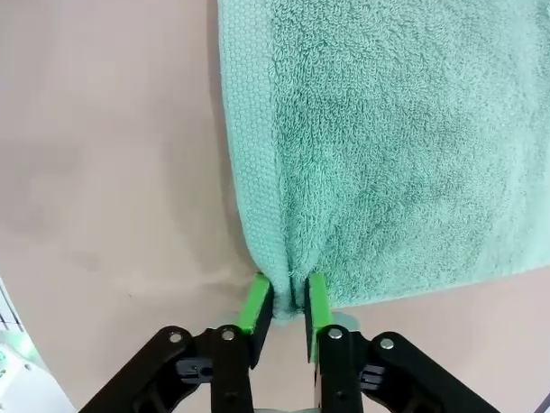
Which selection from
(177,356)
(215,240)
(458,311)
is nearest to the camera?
(177,356)

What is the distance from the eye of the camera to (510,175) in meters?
0.145

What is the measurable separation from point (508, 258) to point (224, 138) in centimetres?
18.2

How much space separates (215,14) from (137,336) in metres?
0.159

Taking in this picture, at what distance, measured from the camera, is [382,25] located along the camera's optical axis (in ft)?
0.369

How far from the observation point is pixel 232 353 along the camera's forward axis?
9.3 cm

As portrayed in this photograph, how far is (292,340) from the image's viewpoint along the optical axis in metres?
0.167

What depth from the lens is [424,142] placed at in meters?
0.133

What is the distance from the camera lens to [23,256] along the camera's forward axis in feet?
0.430

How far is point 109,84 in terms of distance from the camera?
0.360 feet

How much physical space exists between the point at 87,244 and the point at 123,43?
0.090m

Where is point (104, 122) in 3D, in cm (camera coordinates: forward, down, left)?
(11.5, -3.4, 6.8)

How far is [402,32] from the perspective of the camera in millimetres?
114

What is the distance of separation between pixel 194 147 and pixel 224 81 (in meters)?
0.028

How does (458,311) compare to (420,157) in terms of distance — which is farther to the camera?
(458,311)

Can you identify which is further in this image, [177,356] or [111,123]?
[111,123]

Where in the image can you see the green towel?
(392, 124)

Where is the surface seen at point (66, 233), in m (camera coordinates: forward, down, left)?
(0.130, 0.012, 0.097)
